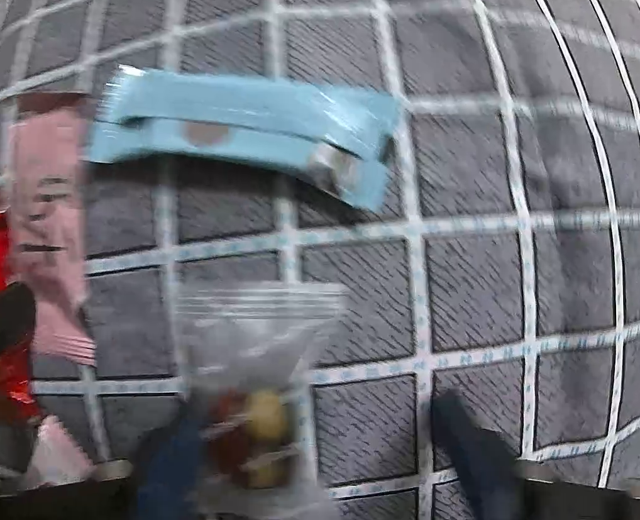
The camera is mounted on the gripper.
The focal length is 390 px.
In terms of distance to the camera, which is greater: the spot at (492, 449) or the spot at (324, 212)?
the spot at (324, 212)
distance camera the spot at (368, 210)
0.121 meters
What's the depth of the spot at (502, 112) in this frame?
0.121 meters
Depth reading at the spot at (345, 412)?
0.118 meters
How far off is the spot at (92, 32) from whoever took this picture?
0.124 meters
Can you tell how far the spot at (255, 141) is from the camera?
0.108 meters
